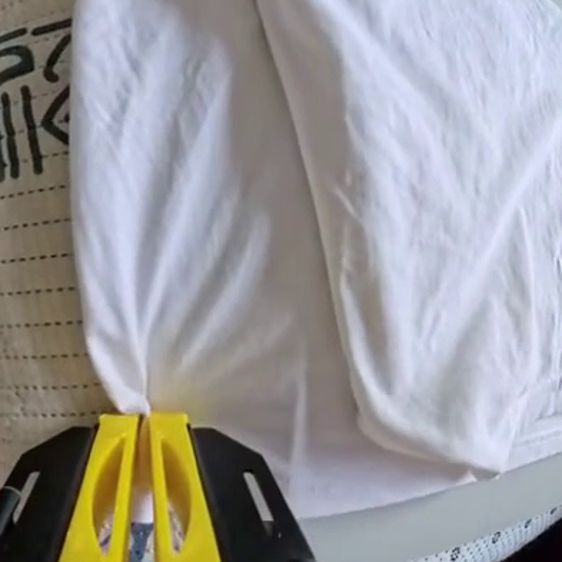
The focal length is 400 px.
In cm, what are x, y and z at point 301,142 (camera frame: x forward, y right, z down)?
(19.0, 1.2, -6.4)

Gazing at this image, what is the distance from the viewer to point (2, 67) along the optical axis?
0.162 meters

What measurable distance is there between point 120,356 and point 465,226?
0.573ft

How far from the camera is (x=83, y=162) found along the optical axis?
0.155 meters

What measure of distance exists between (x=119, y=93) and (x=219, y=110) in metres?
0.045

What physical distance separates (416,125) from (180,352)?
158mm

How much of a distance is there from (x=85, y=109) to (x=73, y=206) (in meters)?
0.044

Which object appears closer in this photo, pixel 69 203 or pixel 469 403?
pixel 69 203

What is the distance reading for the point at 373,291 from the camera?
0.185 metres

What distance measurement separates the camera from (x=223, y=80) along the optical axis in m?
0.190

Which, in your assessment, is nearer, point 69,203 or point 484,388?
point 69,203

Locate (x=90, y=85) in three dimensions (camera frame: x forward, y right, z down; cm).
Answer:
(15.7, -7.3, -9.0)

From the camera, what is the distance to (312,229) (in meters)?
0.191

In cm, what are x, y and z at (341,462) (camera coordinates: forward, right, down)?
(18.8, 3.4, 8.6)

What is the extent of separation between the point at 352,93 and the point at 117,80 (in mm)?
103

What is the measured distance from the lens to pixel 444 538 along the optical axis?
24.2cm

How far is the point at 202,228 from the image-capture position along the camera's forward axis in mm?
180

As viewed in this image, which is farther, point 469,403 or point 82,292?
point 469,403

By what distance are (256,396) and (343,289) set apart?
0.062 meters

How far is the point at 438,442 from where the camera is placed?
0.186 m

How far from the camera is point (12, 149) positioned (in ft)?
0.528
